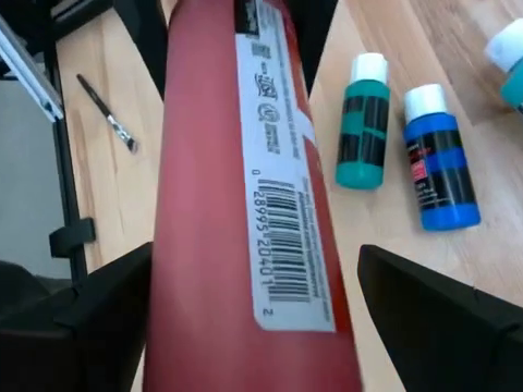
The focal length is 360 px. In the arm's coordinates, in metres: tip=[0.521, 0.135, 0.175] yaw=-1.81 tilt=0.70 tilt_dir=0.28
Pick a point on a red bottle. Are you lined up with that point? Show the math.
Red bottle: pixel (251, 332)
Spot straight below the gripper: (262, 257)
Error right in the picture ≈ 0.010 m (measured parallel to the ground, though from here the point appears left of the landing spot)
Error up in the picture ≈ -0.016 m
Picture right, in the arm's axes = (cos(yaw), sin(yaw)) = (cos(-1.81), sin(-1.81)) = (-0.237, -0.972)
Picture up, in the arm's axes = (-sin(yaw), cos(yaw)) = (0.972, -0.237)
Move = error right · picture right + error up · picture up = 0.010 · (-0.237, -0.972) + (-0.016) · (0.972, -0.237) = (-0.018, -0.006) m
New position = tip + move = (0.521, 0.135) + (-0.018, -0.006) = (0.503, 0.129) m
Distance to move = √((-0.018)² + (-0.006)²) = 0.019 m
Lined up (within 0.02 m)? 0.019 < 0.02, so yes
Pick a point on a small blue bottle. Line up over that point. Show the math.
Small blue bottle: pixel (444, 190)
Spot straight below the gripper: (262, 257)
Error right in the picture ≈ 0.075 m
Error up in the picture ≈ 0.050 m
Picture right, in the arm's axes = (cos(yaw), sin(yaw)) = (cos(-1.81), sin(-1.81)) = (-0.237, -0.972)
Picture up, in the arm's axes = (-sin(yaw), cos(yaw)) = (0.972, -0.237)
Move = error right · picture right + error up · picture up = 0.075 · (-0.237, -0.972) + 0.050 · (0.972, -0.237) = (0.031, -0.085) m
New position = tip + move = (0.521, 0.135) + (0.031, -0.085) = (0.552, 0.050) m
Distance to move = √(0.031² + (-0.085)²) = 0.090 m
Already lined up (within 0.02 m)? 0.090 ≥ 0.02, so no
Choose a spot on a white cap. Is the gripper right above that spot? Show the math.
White cap: pixel (522, 36)
Spot straight below the gripper: (262, 257)
Error right in the picture ≈ 0.128 m
Error up in the picture ≈ 0.141 m
Picture right, in the arm's axes = (cos(yaw), sin(yaw)) = (cos(-1.81), sin(-1.81)) = (-0.237, -0.972)
Picture up, in the arm's axes = (-sin(yaw), cos(yaw)) = (0.972, -0.237)
Move = error right · picture right + error up · picture up = 0.128 · (-0.237, -0.972) + 0.141 · (0.972, -0.237) = (0.107, -0.158) m
New position = tip + move = (0.521, 0.135) + (0.107, -0.158) = (0.628, -0.023) m
Distance to move = √(0.107² + (-0.158)²) = 0.191 m
Lined up (within 0.02 m)? 0.191 ≥ 0.02, so no
